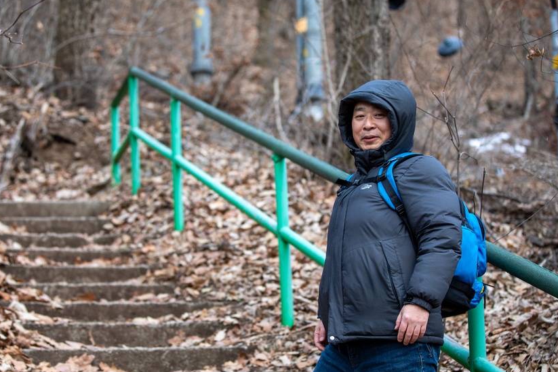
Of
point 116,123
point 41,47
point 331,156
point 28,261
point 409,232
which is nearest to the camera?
point 409,232

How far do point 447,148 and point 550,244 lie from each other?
43.0 inches

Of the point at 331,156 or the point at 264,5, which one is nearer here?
the point at 331,156

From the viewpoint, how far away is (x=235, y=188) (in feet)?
20.0

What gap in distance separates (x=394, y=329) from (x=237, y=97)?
7.59 m

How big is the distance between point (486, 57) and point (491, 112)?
8.82 meters

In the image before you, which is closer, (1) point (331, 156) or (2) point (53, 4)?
(1) point (331, 156)

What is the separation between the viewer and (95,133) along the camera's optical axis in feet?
26.8

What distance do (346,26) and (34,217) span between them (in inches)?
123

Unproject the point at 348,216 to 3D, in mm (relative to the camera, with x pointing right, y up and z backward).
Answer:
(226, -99, -2207)

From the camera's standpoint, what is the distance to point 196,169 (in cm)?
496

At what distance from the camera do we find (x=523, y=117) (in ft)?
36.7

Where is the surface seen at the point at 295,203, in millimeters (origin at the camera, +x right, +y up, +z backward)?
(143, -149, -5743)

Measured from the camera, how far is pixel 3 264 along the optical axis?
466 centimetres

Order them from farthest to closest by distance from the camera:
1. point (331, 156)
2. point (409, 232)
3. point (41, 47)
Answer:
1. point (41, 47)
2. point (331, 156)
3. point (409, 232)

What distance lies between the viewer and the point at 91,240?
5562mm

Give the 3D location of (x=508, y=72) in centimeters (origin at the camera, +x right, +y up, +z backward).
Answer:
(457, 225, -1371)

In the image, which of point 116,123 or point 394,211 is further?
point 116,123

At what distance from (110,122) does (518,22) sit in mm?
5086

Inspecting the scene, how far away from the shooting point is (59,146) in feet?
25.5

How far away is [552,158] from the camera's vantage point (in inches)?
222

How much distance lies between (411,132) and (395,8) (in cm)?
561

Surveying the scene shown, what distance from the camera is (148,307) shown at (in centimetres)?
430
